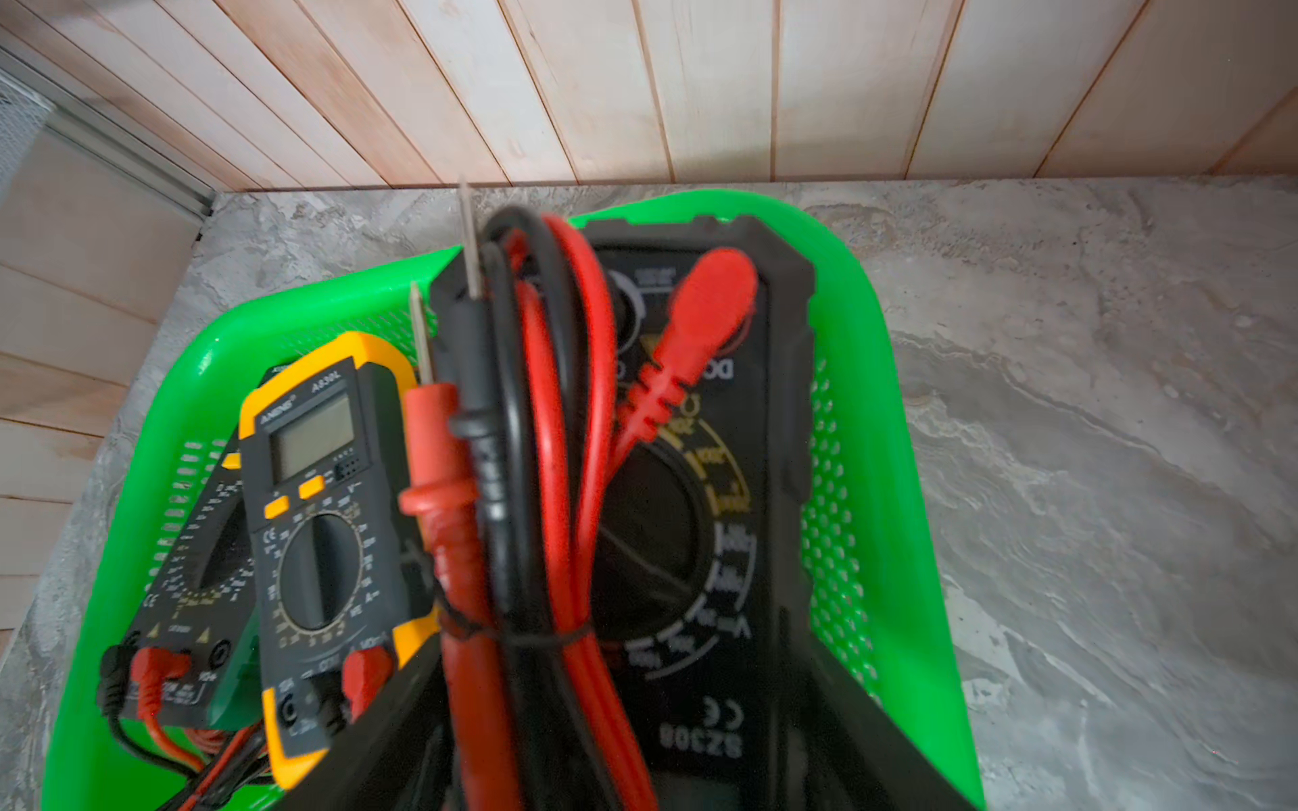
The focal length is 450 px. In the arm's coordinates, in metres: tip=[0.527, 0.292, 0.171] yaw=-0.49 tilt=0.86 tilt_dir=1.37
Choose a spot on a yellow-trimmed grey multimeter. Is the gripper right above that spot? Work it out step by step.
Yellow-trimmed grey multimeter: pixel (345, 586)
Spot straight below the gripper: (720, 611)
Offset right in the image ≈ -0.108 m
Offset up in the image ≈ 0.011 m
Image right, in the arm's axes = (cos(yaw), sin(yaw)) = (cos(-0.49), sin(-0.49)) = (0.882, -0.471)
Image up, in the arm's axes = (-sin(yaw), cos(yaw)) = (0.471, 0.882)
Move = offset right × image right + offset up × image up = -0.108 × (0.882, -0.471) + 0.011 × (0.471, 0.882) = (-0.090, 0.061) m
Goal = tip + move = (0.527, 0.292) + (-0.090, 0.061) = (0.437, 0.353) m
Distance to move = √((-0.090)² + 0.061²) = 0.109 m
Lined up (within 0.02 m)? 0.109 ≥ 0.02, so no
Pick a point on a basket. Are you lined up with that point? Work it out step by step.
Basket: pixel (867, 547)
Spot straight below the gripper: (720, 611)
Offset right in the image ≈ 0.059 m
Offset up in the image ≈ 0.023 m
Image right, in the arm's axes = (cos(yaw), sin(yaw)) = (cos(-0.49), sin(-0.49)) = (0.882, -0.471)
Image up, in the arm's axes = (-sin(yaw), cos(yaw)) = (0.471, 0.882)
Move = offset right × image right + offset up × image up = 0.059 × (0.882, -0.471) + 0.023 × (0.471, 0.882) = (0.063, -0.008) m
Goal = tip + move = (0.527, 0.292) + (0.063, -0.008) = (0.590, 0.284) m
Distance to move = √(0.063² + (-0.008)²) = 0.064 m
Lined up (within 0.02 m)? 0.064 ≥ 0.02, so no
